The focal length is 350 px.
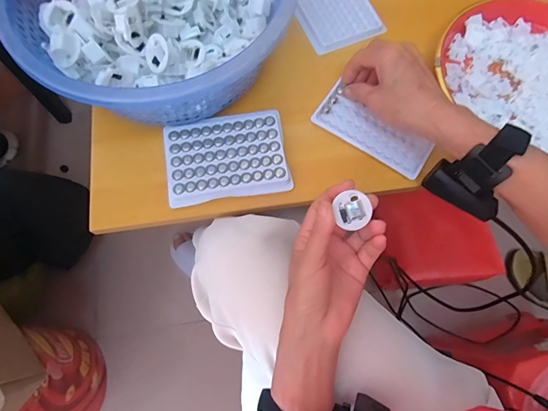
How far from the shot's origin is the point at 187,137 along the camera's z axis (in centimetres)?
37.9

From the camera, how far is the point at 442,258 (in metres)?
0.785

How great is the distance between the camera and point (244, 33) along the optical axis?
38.1cm

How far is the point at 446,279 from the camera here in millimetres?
756

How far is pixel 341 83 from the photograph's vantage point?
15.77 inches

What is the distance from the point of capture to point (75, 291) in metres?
0.771

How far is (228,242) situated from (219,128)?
0.127m

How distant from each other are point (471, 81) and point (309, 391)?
0.374m

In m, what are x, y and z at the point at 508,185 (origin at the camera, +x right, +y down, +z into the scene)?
(0.192, -0.016, 0.289)

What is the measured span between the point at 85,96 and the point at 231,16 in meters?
0.196

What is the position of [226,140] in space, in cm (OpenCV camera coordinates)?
(-5.1, -6.9, 37.8)

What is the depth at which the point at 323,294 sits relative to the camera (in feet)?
0.954

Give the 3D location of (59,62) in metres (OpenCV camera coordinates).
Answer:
(-0.199, -0.133, 0.328)

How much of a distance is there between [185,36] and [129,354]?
0.732 metres

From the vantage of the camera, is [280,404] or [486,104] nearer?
[280,404]

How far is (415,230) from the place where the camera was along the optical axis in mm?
801

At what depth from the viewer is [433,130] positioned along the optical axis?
0.316 meters

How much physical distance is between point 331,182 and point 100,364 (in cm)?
68.2

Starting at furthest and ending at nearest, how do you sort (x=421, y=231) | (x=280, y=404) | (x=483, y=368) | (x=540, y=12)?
(x=421, y=231), (x=483, y=368), (x=540, y=12), (x=280, y=404)

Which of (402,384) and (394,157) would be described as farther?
(394,157)

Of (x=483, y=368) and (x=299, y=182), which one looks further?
(x=483, y=368)

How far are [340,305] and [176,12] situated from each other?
33.2 cm

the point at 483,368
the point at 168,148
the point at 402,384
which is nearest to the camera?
the point at 402,384
